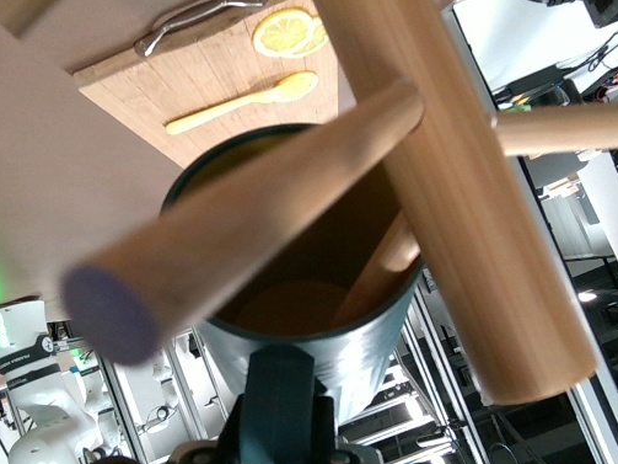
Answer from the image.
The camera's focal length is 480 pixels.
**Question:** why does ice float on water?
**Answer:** ice is less dense than liquid water because water expands when it freezes.

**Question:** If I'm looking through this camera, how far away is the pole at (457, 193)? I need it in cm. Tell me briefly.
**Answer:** About 9.6 cm from the camera.

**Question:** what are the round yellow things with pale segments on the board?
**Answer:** lemon slices

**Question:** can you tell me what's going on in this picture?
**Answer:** a close-up wrist or gripper camera view shows a mug with a wooden rod in it and thick wooden poles in front, with a board holding lemon slices and a yellow spoon behind and white robot arms in the background.

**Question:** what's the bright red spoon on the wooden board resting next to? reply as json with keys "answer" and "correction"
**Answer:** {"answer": "lemon slices", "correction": "the spoon is yellow, not bright red"}

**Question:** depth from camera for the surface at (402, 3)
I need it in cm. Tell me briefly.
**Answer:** The camera is 10.2 cm from the surface at (402, 3).

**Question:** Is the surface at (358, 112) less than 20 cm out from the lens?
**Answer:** yes

